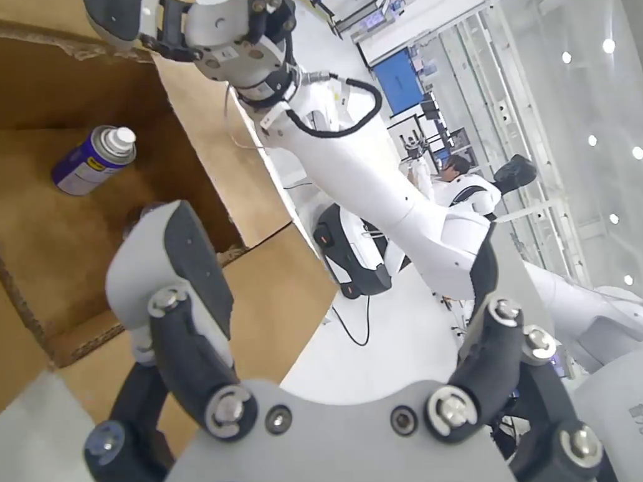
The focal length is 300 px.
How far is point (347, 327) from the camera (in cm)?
206.6
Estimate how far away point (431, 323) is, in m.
3.812
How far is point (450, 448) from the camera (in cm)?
5.5
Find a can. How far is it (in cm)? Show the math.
Pixel: (95, 159)
Opposite edges: (82, 142), (107, 178)
Size in pixels = sqrt((107 - 82)^2 + (178 - 142)^2) = 44 px
Real size ≈ 4.0 cm
Distance = focal length * real size / size in pixels = 300 * 4.0 / 44 = 27.3 cm
